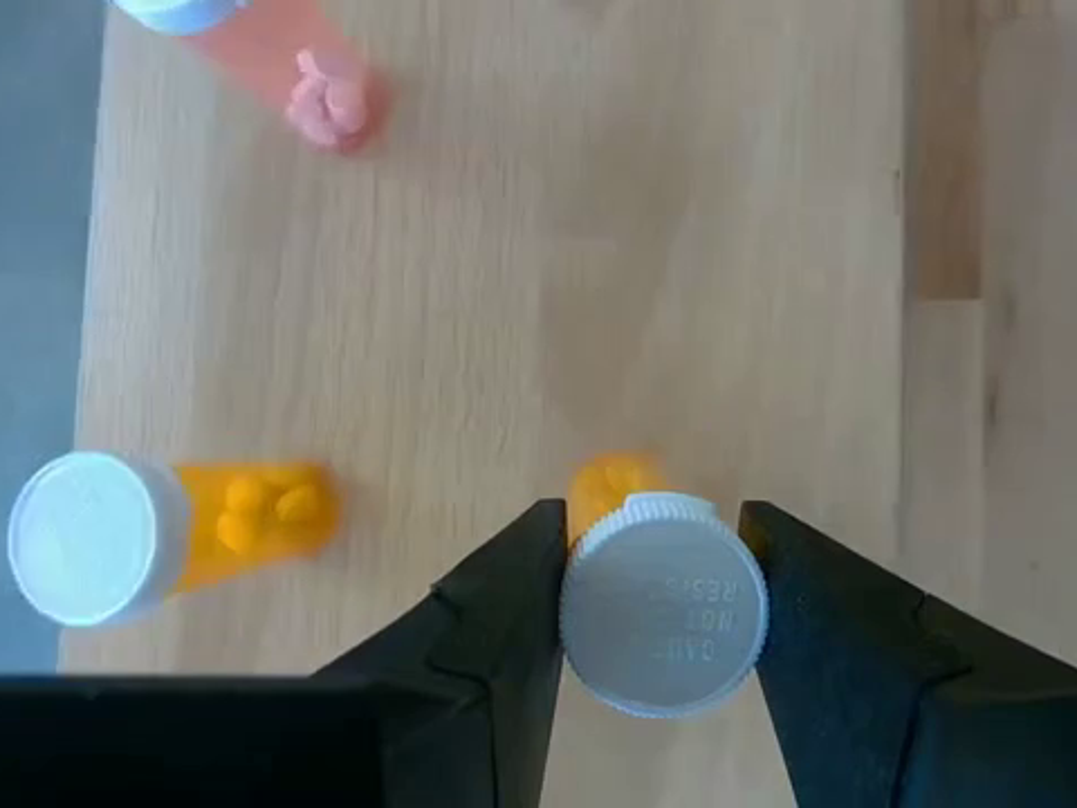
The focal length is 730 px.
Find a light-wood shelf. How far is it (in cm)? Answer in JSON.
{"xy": [505, 292], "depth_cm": 16.2}
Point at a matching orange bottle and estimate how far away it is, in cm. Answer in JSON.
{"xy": [654, 589], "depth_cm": 8.5}
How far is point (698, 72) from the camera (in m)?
0.159
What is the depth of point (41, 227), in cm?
126.3
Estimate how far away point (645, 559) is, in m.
0.085
